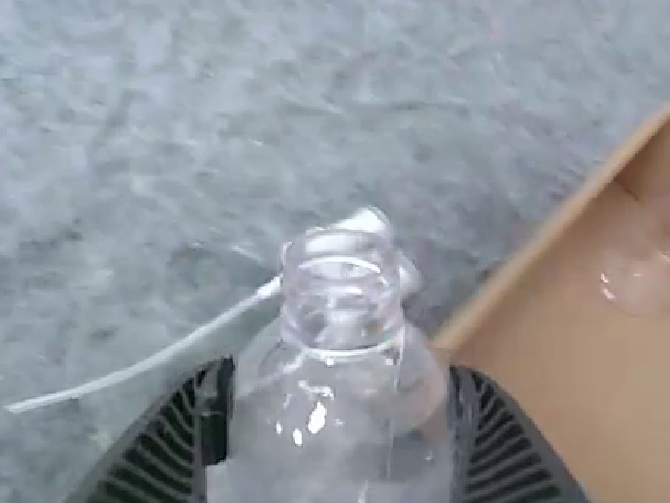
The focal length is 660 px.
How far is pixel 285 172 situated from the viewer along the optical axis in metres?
0.275

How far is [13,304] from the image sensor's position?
24.0 cm

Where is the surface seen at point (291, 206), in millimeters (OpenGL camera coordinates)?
(-18, 18, -270)

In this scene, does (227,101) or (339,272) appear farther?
(227,101)

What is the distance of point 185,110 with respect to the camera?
10.98 inches

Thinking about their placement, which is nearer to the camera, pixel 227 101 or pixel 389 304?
pixel 389 304

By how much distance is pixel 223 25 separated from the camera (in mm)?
297

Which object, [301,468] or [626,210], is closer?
[301,468]

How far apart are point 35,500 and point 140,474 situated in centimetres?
14.7

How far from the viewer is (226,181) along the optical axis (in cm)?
27.0

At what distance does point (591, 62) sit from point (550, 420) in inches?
6.93

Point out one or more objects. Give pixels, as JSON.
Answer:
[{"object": "open clear bottle", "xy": [330, 481]}]

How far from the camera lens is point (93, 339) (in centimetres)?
23.9

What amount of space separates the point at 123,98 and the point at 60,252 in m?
0.070

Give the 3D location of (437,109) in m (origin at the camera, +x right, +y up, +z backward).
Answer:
(0.046, 0.064, -0.298)

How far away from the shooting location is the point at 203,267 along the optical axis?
0.255m

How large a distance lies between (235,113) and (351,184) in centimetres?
5.7

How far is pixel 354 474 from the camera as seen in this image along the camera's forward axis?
4.88 inches
